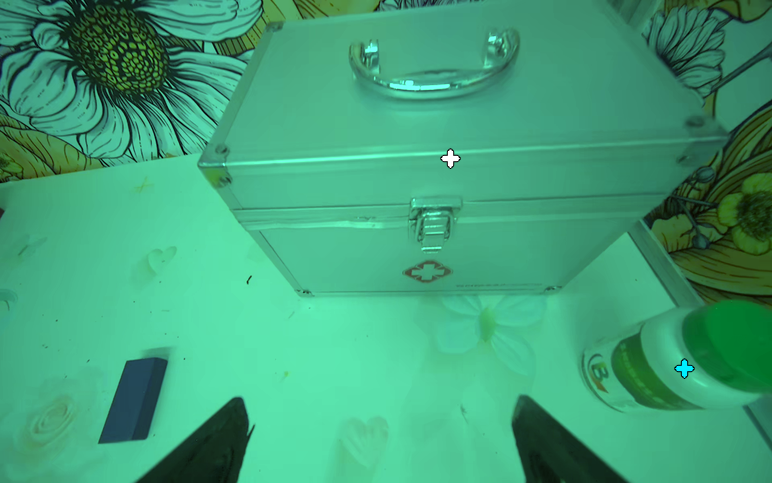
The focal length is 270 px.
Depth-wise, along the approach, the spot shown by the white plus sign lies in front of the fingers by 8 centimetres.
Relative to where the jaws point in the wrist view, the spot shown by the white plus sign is 6 centimetres up.
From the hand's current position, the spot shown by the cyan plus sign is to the right.
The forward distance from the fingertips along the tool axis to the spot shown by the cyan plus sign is 4 centimetres.
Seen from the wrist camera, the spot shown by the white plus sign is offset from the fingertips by 4 centimetres right.
